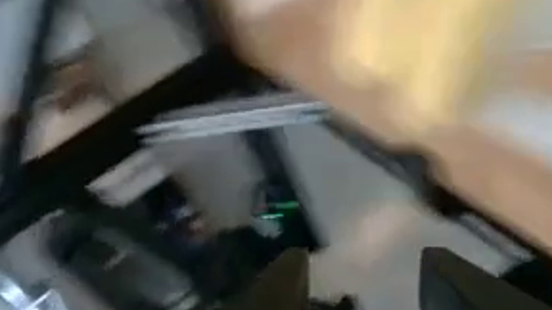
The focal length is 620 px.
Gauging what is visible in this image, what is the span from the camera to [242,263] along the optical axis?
0.684 m

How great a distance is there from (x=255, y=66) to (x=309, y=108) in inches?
3.41

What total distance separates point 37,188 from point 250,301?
1.529ft

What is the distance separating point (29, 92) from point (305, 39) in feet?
0.702

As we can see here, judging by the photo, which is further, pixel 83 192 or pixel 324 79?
pixel 83 192

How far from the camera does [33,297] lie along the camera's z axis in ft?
16.884

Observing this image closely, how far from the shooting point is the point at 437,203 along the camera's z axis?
396 mm

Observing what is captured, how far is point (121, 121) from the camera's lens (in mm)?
532

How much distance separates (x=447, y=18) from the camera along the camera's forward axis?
0.139 metres

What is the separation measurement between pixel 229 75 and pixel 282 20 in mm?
125

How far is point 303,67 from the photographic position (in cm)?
46.3

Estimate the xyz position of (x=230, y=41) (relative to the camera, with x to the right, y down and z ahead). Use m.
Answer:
(-0.039, -0.101, 0.554)

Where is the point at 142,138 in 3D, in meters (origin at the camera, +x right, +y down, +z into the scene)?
(-0.114, -0.014, 0.539)

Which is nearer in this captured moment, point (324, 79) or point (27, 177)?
point (324, 79)

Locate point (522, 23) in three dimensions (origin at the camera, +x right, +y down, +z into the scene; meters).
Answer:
(0.067, -0.035, 0.165)

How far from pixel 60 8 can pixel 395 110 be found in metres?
0.257

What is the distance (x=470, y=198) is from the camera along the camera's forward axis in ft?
1.193

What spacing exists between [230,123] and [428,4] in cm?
38.5

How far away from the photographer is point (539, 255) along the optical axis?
338 millimetres

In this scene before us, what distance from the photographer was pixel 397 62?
15.9 cm
